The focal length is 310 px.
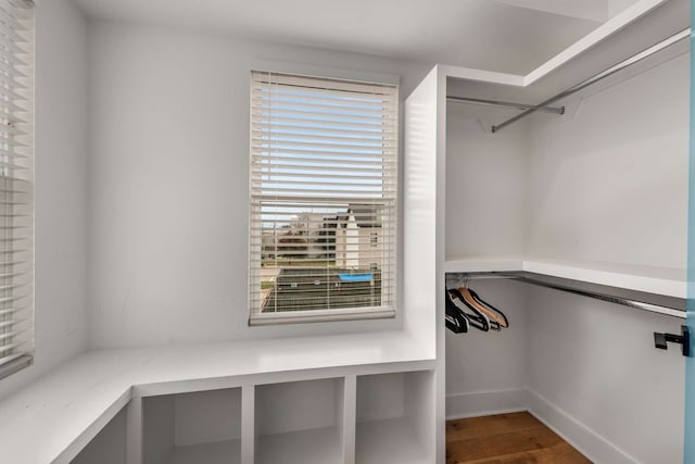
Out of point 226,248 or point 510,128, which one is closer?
point 226,248

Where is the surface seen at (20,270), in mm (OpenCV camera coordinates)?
(-1275, 148, 1204)

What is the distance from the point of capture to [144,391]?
1256 mm

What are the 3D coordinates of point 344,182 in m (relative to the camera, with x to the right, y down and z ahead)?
(-0.02, -0.30, 1.85)

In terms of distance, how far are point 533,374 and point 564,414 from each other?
28cm

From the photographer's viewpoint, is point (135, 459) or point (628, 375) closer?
point (135, 459)

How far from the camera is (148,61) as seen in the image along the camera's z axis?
63.4 inches

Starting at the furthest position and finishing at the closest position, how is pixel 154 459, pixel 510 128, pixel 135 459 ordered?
1. pixel 510 128
2. pixel 154 459
3. pixel 135 459

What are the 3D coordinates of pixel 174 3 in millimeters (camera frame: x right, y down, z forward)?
(-810, -1067, 1446)

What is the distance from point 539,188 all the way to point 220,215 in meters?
2.00

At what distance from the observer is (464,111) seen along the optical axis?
1999 millimetres

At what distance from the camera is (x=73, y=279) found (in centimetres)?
145

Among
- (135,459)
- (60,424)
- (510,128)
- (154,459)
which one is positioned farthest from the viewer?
(510,128)

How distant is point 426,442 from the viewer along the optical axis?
61.6 inches

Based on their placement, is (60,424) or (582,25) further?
(582,25)

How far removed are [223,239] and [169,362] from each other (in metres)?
0.64

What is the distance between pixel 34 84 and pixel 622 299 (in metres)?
2.58

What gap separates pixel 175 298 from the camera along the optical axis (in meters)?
1.65

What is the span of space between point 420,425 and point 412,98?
179 cm

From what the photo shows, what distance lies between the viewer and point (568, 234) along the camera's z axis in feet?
6.09

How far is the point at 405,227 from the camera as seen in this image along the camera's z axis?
1.86m

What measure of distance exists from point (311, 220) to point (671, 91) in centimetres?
180

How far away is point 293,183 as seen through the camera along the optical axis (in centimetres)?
178
